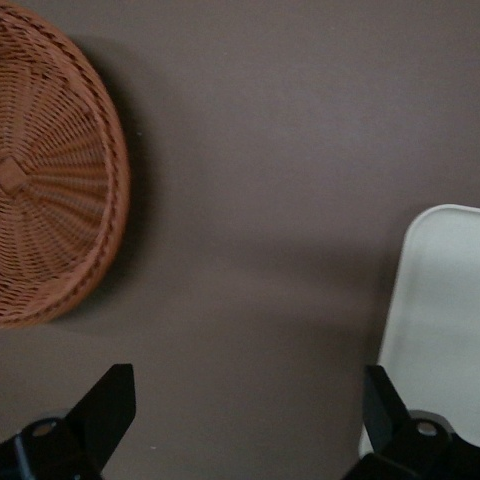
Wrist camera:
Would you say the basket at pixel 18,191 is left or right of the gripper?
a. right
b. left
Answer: b. left
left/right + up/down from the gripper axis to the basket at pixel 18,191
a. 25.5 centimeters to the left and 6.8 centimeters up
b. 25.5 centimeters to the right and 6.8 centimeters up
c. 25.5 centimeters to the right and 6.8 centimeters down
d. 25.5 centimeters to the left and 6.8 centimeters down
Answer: a. 25.5 centimeters to the left and 6.8 centimeters up
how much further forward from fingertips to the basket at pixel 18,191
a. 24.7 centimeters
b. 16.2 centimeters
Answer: a. 24.7 centimeters
